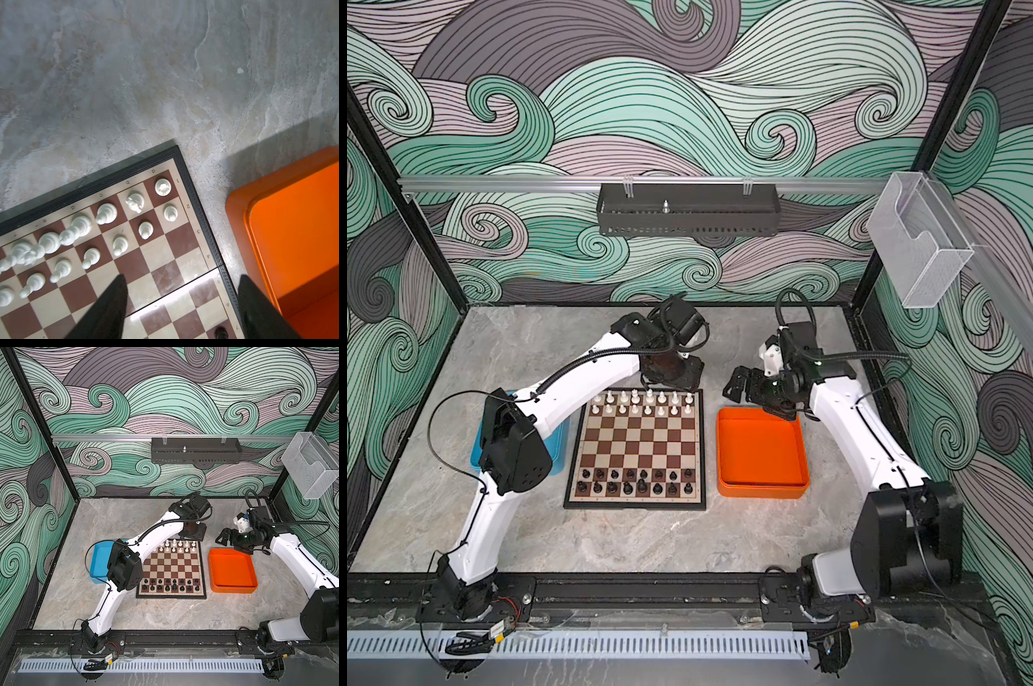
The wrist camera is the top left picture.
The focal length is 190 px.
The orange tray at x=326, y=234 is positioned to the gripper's right.
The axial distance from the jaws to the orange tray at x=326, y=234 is 5 in.
